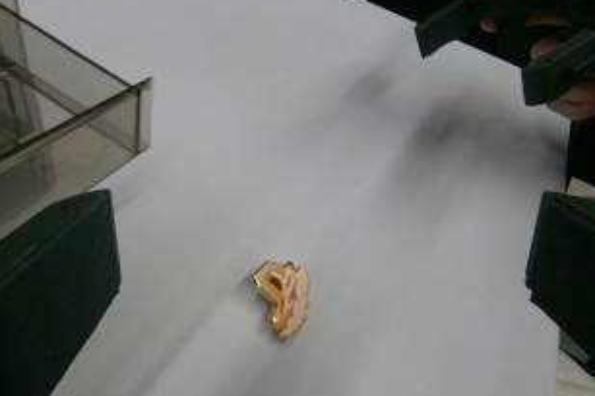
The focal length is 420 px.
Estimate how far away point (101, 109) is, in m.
0.12
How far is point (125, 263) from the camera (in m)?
0.19
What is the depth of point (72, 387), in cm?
15.3
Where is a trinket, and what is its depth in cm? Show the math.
Location: (285, 299)
Edges: (274, 262), (299, 324)
Apparent size = √((299 - 274)² + (324 - 262)²) = 67 px
Real size ≈ 3.0 cm
Depth = focal length · real size / apparent size = 420 · 3.0 / 67 = 18.8 cm
